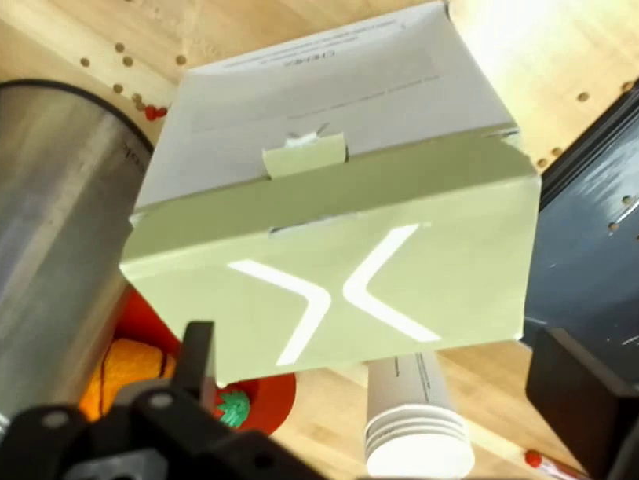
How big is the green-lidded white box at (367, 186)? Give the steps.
Real size: about 15.6 cm
Edges: (135, 223), (529, 162)
Size in the image = sqrt((529 - 135)^2 + (223 - 162)^2) = 399 px
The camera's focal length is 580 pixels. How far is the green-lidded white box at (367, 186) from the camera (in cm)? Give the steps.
Distance = focal length * real size / size in the image = 580 * 15.6 / 399 = 22.7 cm
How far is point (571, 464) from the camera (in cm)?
65.4
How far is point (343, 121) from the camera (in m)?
0.252
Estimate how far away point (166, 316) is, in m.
0.258
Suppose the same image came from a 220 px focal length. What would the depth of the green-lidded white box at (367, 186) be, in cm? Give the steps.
Distance = focal length * real size / size in the image = 220 * 15.6 / 399 = 8.6 cm
